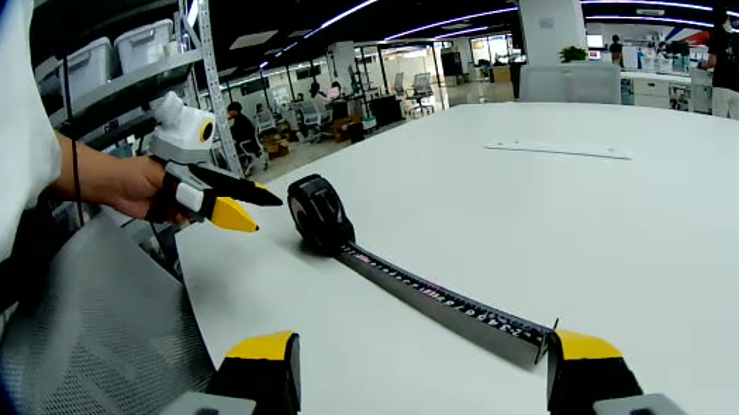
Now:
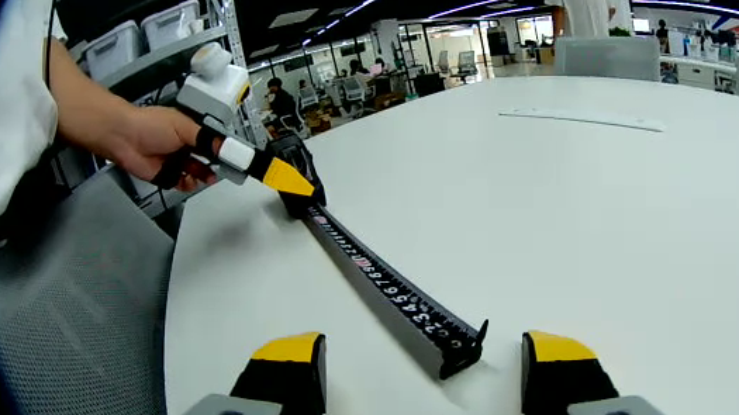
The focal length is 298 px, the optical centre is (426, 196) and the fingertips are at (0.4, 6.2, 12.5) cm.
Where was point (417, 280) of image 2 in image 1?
[477, 298]
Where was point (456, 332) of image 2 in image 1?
[534, 334]
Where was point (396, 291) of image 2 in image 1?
[463, 309]
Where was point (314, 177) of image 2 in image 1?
[343, 219]
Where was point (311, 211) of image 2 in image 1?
[346, 250]
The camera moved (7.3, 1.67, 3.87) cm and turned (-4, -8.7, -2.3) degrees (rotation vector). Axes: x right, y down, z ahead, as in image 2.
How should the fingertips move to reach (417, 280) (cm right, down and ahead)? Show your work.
Match in image 1: (477, 298)
Lens distortion: small
Corrected for the turn = (477, 298) rotated by (4, 8.7, 2.3) degrees = (520, 281)
Parallax in x = 520 - 417 = 103 px
Pixels from centre = 520 - 426 = 94 px
Depth = (focal length × move right - pixels from centre × move ahead) / parallax = (298 × 7.3 - 94 × 3.87) / 103 = (2175.4 - 363.78) / 103 = 1811.62 / 103 = 17.6 cm
Right of the camera ≈ -0.5 cm
Down from the camera ≈ 5.2 cm
From the fingertips = (right, down, depth) - fingertips = (-0.5, 5.2, 17.6) - (0.4, 6.2, 12.5) = (-0.9, -1.0, 5.1) cm
Between the fingers? no
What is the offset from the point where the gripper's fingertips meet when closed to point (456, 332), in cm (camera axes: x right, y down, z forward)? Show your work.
Match in image 1: (534, 334)
Lens distortion: too large to triangulate
Depth by eye ≈ 12.2 cm
Right of the camera ≈ 1.4 cm
Down from the camera ≈ 6.0 cm
From the fingertips = (right, down, depth) - fingertips = (1.4, 6.0, 12.2) - (0.4, 6.2, 12.5) = (1.0, -0.2, -0.3) cm
Between the fingers? yes
